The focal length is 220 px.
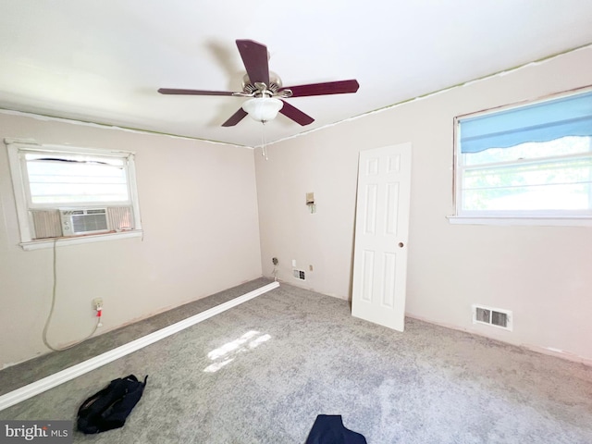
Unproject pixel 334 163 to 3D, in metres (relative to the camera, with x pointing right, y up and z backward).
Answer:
(0.51, 0.78, -2.97)

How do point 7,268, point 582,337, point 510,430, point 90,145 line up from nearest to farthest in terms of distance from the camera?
point 510,430
point 582,337
point 7,268
point 90,145

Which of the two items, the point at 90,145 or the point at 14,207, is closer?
the point at 14,207

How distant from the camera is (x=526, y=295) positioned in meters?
1.90

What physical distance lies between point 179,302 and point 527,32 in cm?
429

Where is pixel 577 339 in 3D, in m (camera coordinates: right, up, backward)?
(2.19, -0.92, -1.74)

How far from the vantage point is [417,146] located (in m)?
2.33

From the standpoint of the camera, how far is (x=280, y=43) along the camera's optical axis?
1.43m

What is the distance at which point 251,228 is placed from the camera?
404 centimetres

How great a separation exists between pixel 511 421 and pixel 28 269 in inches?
158

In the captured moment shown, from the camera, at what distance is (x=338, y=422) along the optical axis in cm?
138

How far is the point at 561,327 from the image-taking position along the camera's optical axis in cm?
179

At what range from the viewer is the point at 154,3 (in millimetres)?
1104

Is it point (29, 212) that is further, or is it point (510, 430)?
point (29, 212)

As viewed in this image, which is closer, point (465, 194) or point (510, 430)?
point (510, 430)

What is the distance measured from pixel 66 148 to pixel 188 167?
1.22 meters

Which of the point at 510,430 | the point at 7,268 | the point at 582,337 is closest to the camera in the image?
the point at 510,430

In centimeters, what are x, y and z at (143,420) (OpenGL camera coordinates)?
(-100, -131, -148)

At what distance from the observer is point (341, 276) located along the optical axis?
10.1 ft

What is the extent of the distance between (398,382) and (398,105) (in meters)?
2.57

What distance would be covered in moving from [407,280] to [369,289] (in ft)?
1.40

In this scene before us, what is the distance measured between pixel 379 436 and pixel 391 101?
2.78m

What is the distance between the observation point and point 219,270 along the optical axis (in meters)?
3.62
